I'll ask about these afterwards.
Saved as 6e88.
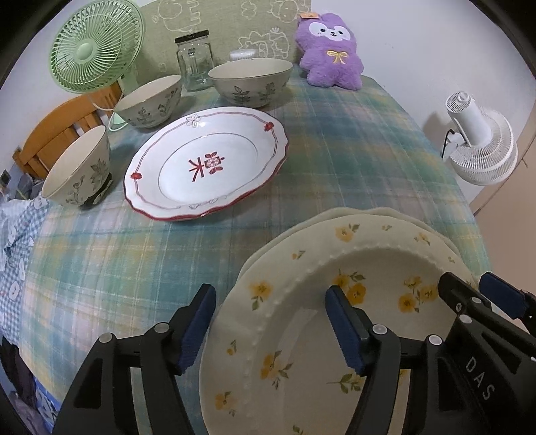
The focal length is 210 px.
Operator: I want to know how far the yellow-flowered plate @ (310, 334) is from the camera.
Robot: Approx. 4.4 inches
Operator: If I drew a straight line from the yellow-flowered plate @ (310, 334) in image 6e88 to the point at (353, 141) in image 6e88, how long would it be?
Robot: Approx. 9.2 inches
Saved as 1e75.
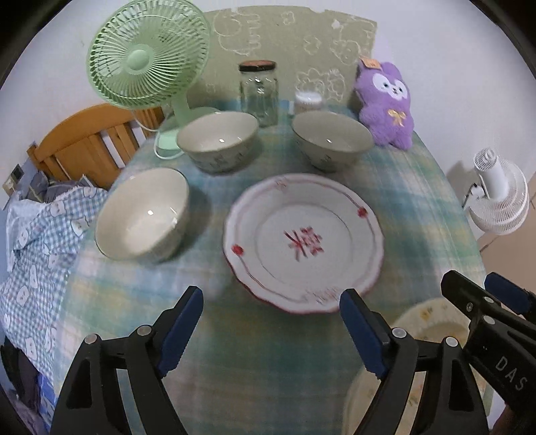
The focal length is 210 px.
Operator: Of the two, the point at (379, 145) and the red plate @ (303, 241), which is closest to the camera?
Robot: The red plate @ (303, 241)
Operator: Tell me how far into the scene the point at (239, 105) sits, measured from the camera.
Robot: Approx. 17.7 inches
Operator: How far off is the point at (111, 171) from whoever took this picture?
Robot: Approx. 24.6 inches
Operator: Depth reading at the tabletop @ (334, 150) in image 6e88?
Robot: Approx. 8.7 inches
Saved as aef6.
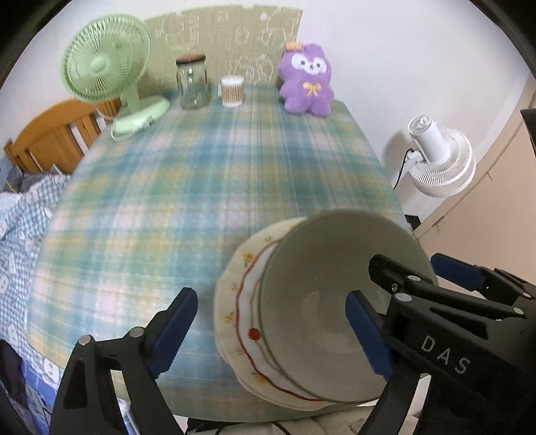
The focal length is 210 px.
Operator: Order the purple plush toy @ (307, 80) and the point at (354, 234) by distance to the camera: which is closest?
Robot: The point at (354, 234)
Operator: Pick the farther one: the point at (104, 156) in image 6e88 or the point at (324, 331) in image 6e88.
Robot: The point at (104, 156) in image 6e88
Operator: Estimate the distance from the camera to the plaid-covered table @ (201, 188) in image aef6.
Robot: Approx. 11.8 inches
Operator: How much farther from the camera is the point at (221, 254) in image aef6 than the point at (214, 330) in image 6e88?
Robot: 6.3 inches
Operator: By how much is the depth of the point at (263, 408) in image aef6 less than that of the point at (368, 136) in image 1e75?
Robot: 3.8 inches
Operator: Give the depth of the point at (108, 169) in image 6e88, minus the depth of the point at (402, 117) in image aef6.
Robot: -14.1 inches
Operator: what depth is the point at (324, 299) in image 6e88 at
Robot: Approx. 4.7 inches
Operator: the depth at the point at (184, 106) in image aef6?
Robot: Approx. 16.2 inches
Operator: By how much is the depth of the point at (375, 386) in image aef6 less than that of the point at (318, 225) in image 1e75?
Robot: 6.4 inches
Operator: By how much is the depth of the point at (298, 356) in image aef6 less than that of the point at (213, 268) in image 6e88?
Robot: 2.0 inches
